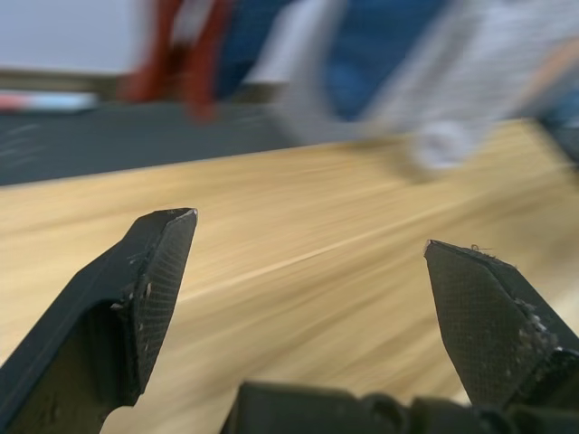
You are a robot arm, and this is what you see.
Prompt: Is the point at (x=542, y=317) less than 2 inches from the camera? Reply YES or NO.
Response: NO.

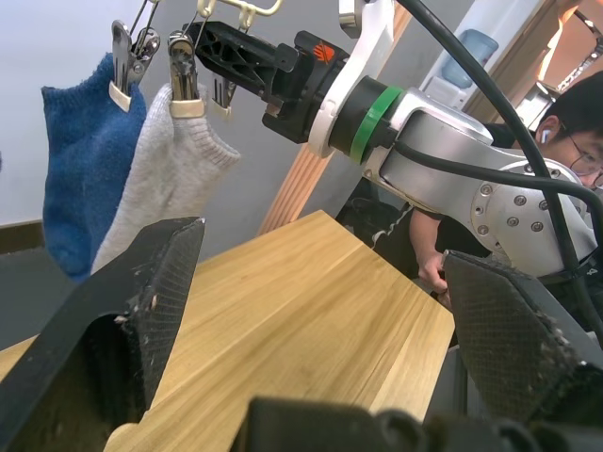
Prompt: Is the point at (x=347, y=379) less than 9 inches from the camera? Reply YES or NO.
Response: NO.

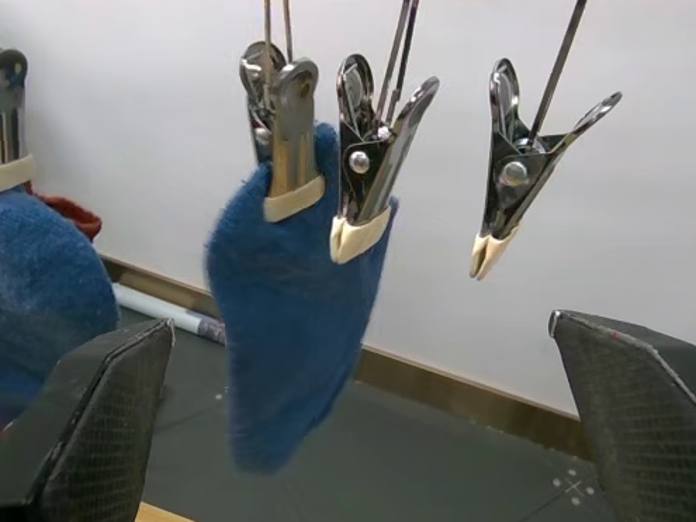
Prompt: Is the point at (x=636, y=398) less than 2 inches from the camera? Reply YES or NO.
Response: NO.

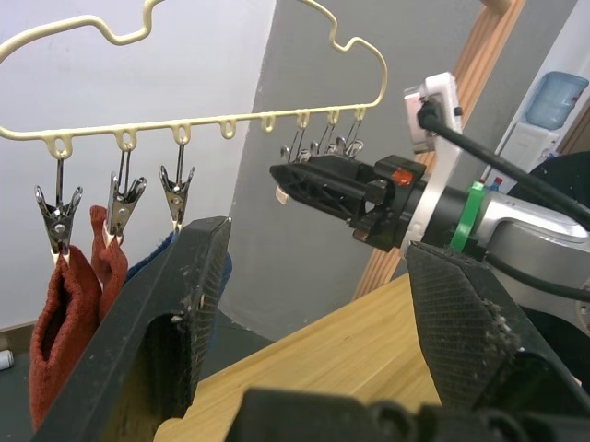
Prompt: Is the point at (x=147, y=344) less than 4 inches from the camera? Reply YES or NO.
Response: YES.

